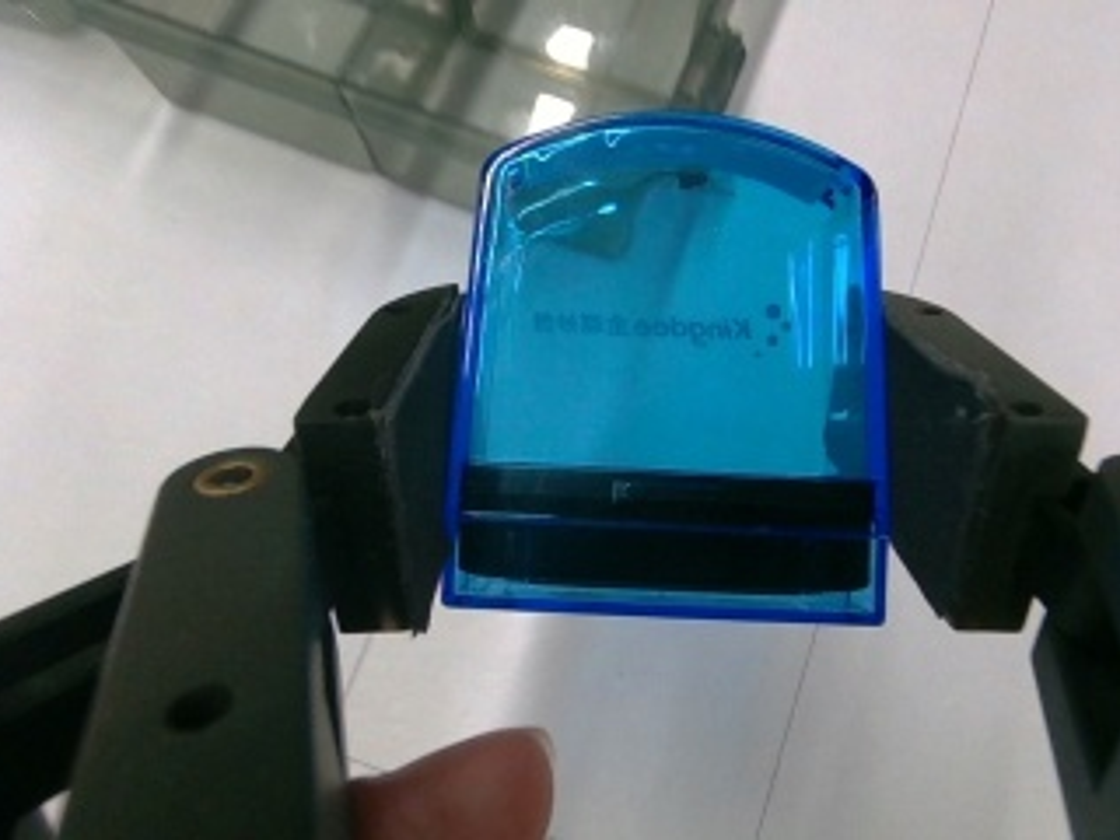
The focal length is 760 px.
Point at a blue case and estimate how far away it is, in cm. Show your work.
Location: (670, 470)
Opposite edges: (664, 613), (683, 112)
Span in the image = √((683 - 664)² + (613 - 112)²) = 501 px
True span ≈ 5.5 cm
Depth = focal length × true span / span in the image = 760 × 5.5 / 501 = 8.3 cm
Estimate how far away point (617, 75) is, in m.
0.201
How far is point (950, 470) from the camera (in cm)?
7.7
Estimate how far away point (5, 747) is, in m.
0.060
